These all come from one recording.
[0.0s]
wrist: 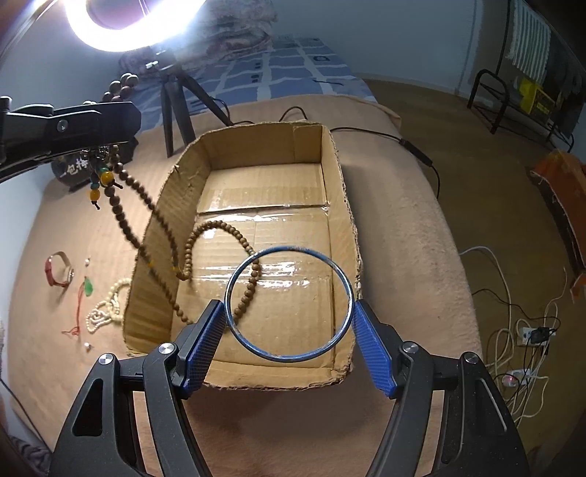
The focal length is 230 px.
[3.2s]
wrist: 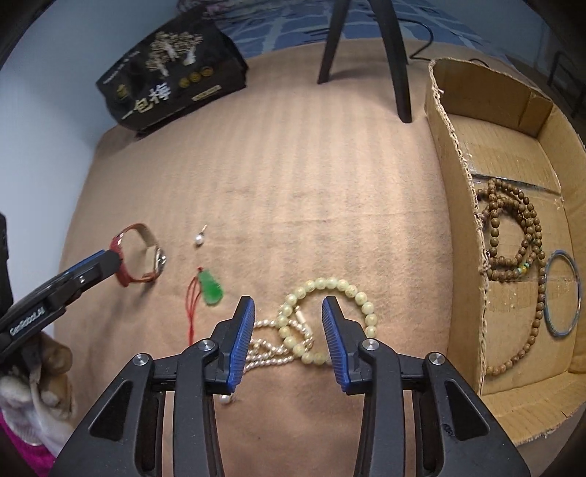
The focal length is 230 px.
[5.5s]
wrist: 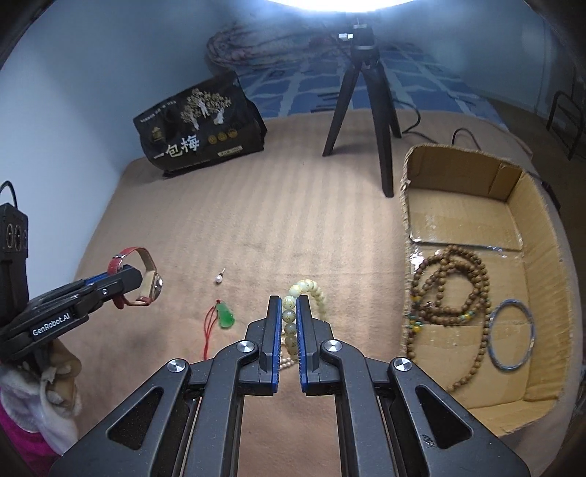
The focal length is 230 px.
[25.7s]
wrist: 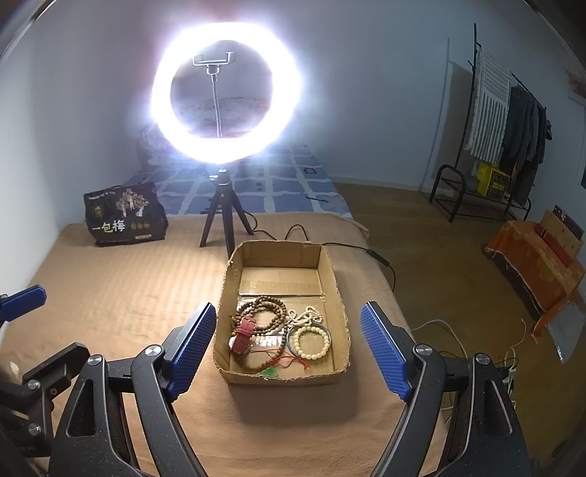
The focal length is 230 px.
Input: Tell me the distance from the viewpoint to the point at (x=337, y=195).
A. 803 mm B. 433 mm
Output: A
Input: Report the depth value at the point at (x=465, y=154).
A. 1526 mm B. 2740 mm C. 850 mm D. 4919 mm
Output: A
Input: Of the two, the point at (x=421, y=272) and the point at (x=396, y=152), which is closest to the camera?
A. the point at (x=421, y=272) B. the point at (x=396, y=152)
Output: A
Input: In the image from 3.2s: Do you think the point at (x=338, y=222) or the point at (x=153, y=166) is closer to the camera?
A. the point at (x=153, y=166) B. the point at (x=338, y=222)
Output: B
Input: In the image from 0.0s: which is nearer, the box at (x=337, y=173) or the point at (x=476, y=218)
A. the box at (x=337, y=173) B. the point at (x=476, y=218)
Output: A
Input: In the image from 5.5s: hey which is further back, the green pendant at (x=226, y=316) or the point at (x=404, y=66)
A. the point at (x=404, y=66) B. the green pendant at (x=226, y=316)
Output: A
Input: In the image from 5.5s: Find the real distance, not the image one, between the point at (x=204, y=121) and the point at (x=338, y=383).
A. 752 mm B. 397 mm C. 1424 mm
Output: B
